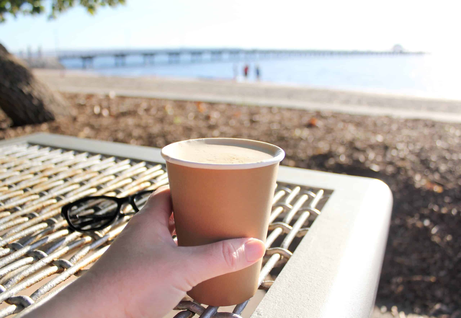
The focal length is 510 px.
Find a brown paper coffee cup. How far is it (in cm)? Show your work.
Location: (222, 210)
Opposite edges: (220, 138), (225, 305)
Size in pixels = √((225 − 220)² + (305 − 138)²) = 167 px
True size ≈ 11.5 cm
Distance from the camera = focal length × true size ÷ size in pixels = 510 × 11.5 ÷ 167 = 35.1 cm
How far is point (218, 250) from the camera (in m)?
0.34
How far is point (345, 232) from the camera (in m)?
0.47
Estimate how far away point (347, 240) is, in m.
0.46
